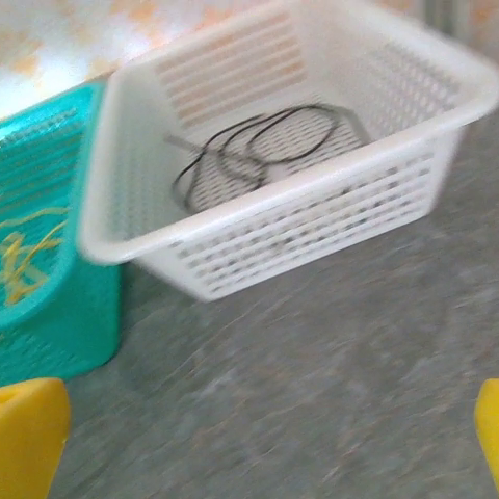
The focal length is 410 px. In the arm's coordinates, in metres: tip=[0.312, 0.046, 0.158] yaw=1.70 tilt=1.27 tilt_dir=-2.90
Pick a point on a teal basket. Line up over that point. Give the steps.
Teal basket: at (28, 333)
Going straight down, the gripper lands: below the image
Offset right in the image ~ -0.175 m
Offset up in the image ~ 0.092 m
Image right, in the arm's axes = (cos(yaw), sin(yaw)) = (cos(1.70), sin(1.70)) = (-0.129, 0.992)
Image up, in the arm's axes = (-sin(yaw), cos(yaw)) = (-0.992, -0.129)
Move = offset right * image right + offset up * image up = -0.175 * (-0.129, 0.992) + 0.092 * (-0.992, -0.129) = (-0.069, -0.185) m
Target = tip + move = (0.312, 0.046) + (-0.069, -0.185) = (0.243, -0.139) m
Length of the move = sqrt((-0.069)**2 + (-0.185)**2) = 0.197 m
Lined up to begin with (within 0.02 m)? 0.197 >= 0.02, so no
